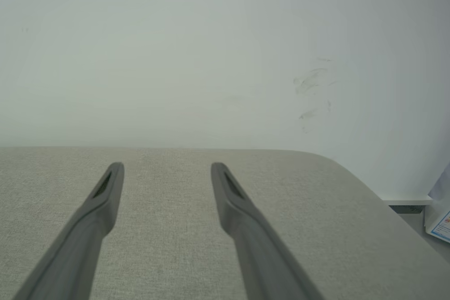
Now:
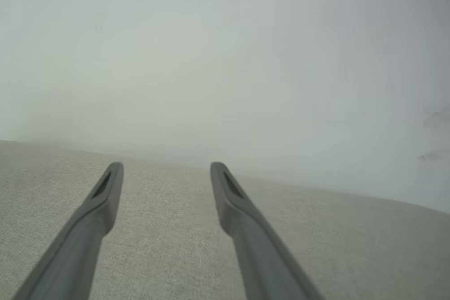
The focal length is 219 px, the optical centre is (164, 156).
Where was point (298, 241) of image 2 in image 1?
[197, 181]
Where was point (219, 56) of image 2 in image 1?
[136, 50]
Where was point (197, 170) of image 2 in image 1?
[128, 147]
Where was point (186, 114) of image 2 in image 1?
[118, 103]
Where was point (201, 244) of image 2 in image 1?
[124, 194]
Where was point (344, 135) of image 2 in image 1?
[243, 106]
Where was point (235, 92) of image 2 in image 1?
[155, 80]
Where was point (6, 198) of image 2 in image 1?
out of view
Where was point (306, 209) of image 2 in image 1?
[208, 161]
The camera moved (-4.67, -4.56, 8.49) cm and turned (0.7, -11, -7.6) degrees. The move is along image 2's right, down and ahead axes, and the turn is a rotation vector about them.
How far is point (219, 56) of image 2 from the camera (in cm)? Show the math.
Match in image 1: (136, 50)
Lens distortion: small
Without the rotation = (136, 50) rotated by (-0.7, 11, 7.6) degrees = (192, 53)
Disparity in x = 192 - 219 = -27 px
Pixels from centre = 192 - 164 = 28 px
Depth = (focal length * move right - pixels from centre * move ahead) / disparity = (219 * (-4.67) - 28 * 8.49) / (-27) = (-1022.73 - 237.72) / (-27) = -1260.45 / (-27) = 46.7 cm
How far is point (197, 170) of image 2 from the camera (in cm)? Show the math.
Match in image 1: (128, 147)
Lens distortion: small
Without the rotation = (128, 147) rotated by (-0.7, 11, 7.6) degrees = (172, 148)
Disparity in x = 172 - 197 = -25 px
Pixels from centre = 172 - 164 = 8 px
Depth = (focal length * move right - pixels from centre * move ahead) / disparity = (219 * (-4.67) - 8 * 8.49) / (-25) = (-1022.73 - 67.92) / (-25) = -1090.65 / (-25) = 43.6 cm
